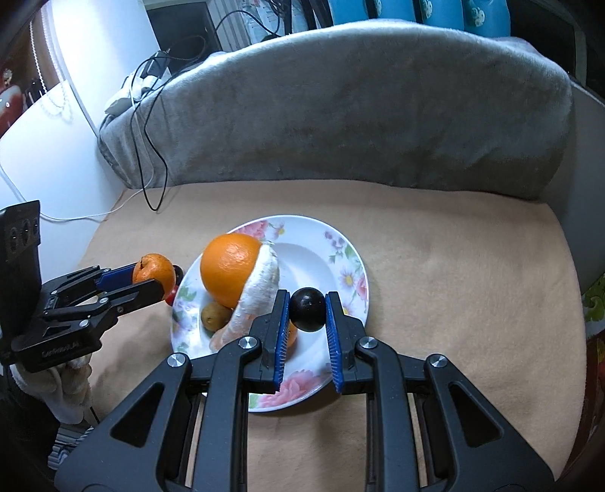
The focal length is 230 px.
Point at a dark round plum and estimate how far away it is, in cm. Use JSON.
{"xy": [307, 309], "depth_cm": 11.5}
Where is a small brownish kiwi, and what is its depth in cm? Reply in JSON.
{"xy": [215, 314], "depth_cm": 18.3}
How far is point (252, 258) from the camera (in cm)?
17.2
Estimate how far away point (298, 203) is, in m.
0.283
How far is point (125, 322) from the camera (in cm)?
22.7
